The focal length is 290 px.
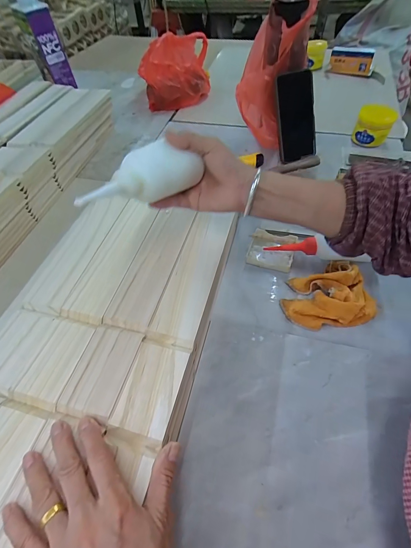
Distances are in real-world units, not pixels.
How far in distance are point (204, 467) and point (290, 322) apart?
21.8 cm

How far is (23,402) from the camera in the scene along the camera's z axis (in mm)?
300

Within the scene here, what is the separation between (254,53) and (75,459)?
2.435 feet

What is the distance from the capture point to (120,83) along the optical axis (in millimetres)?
986

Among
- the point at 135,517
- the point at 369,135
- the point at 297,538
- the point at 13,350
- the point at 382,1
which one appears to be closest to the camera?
the point at 135,517

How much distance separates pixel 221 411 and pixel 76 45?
2572mm

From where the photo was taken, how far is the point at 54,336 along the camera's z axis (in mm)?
335

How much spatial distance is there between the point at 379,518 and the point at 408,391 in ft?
0.464

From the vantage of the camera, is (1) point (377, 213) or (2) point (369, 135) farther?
(2) point (369, 135)

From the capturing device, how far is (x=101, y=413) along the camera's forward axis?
0.279 m

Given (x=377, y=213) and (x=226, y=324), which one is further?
(x=226, y=324)

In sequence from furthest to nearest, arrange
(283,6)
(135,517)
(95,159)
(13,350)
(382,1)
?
(382,1), (95,159), (283,6), (13,350), (135,517)

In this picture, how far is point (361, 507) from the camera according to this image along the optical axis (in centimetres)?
29.5

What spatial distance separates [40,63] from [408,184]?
3.241 ft

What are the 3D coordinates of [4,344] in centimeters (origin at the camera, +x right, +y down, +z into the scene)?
(-23.7, 8.3, 34.2)

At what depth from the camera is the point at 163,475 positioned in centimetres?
24.4

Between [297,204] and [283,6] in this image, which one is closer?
[297,204]

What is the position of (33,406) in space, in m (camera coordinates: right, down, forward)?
(-0.177, 0.137, 0.298)

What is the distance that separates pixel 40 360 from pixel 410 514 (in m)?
0.362

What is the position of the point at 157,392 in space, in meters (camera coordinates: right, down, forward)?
(-0.048, 0.119, 0.292)

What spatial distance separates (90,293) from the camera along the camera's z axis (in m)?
0.363

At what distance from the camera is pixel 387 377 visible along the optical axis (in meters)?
0.367

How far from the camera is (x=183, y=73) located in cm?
80.3
